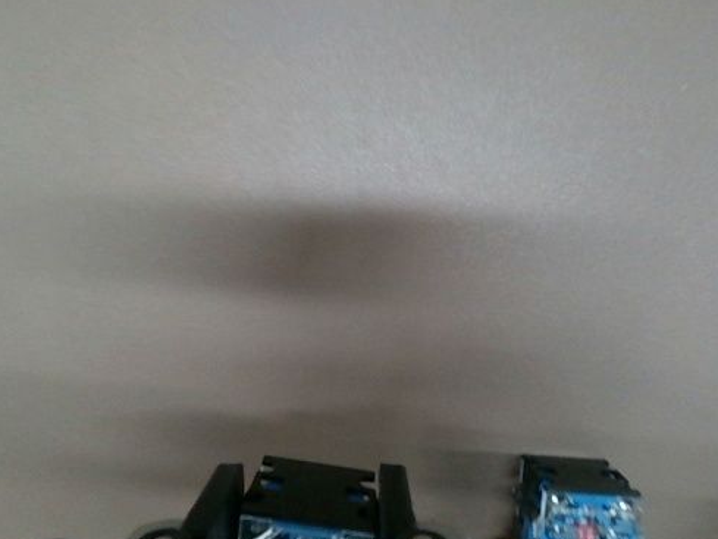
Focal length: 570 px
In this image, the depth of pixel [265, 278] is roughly 0.21 meters.
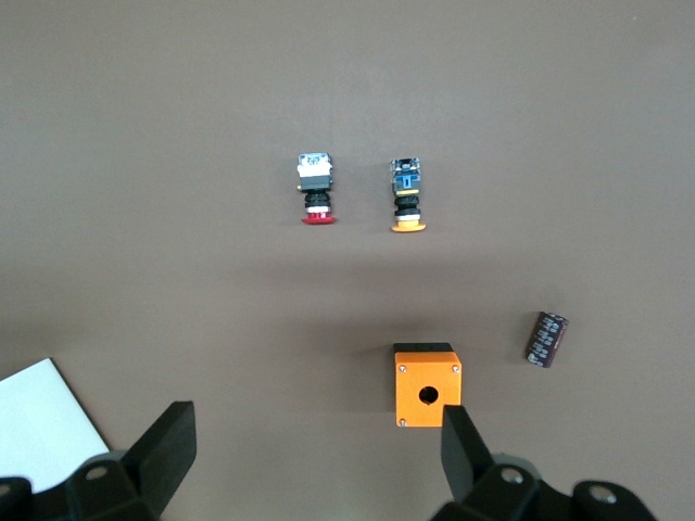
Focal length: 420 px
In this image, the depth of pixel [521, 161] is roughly 0.48 meters.
